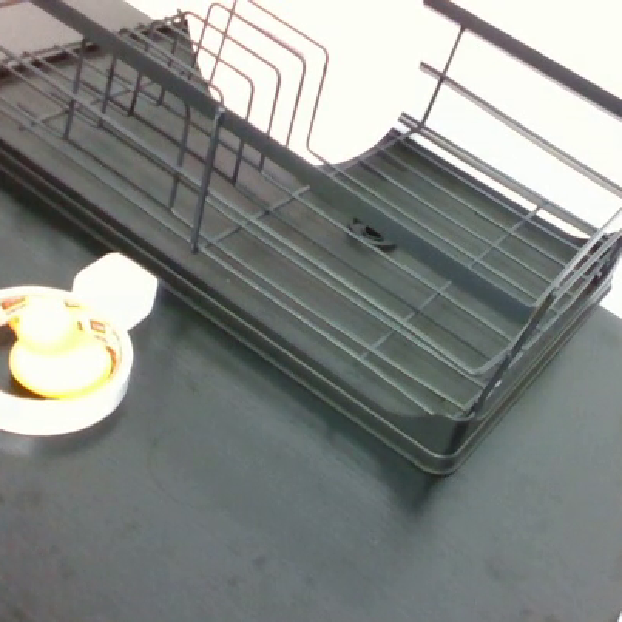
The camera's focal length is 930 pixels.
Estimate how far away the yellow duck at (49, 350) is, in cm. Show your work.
Physical size ≈ 5.5 cm
Edges: (15, 316), (90, 391)
Apparent size = √((90 − 15)² + (391 − 316)²) = 106 px
Depth = focal length × physical size / apparent size = 930 × 5.5 / 106 = 48.3 cm
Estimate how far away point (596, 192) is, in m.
0.768
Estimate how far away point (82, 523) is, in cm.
46.0
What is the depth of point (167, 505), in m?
0.483
